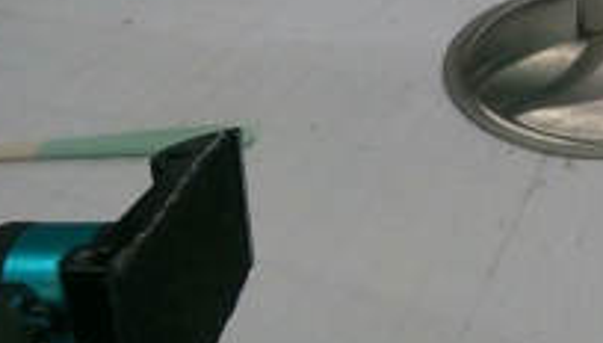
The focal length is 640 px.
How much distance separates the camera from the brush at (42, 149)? 0.342 meters.
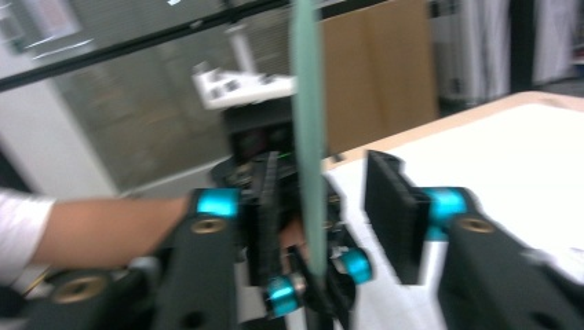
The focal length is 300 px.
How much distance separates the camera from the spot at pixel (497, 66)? 1.191 meters.
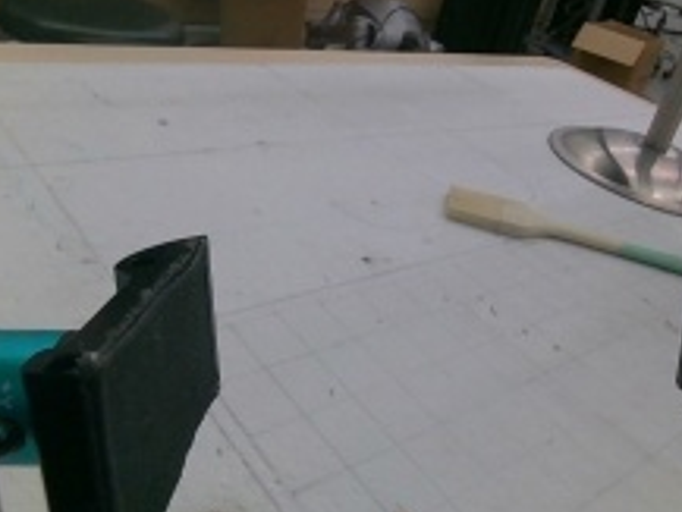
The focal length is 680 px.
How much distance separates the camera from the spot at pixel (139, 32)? 1.178 meters.
